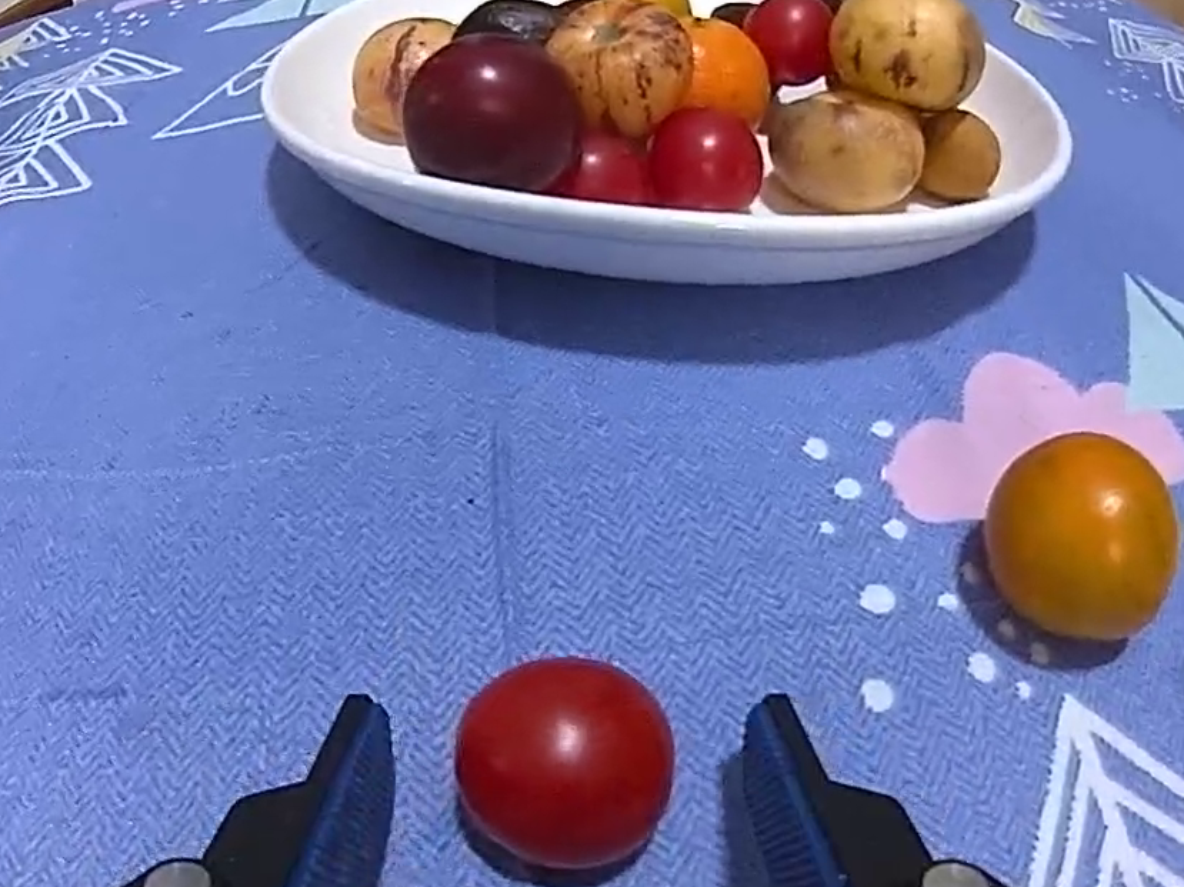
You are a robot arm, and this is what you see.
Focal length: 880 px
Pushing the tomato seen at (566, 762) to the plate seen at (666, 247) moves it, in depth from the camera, farther
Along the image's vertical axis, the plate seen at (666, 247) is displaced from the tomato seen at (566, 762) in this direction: up.
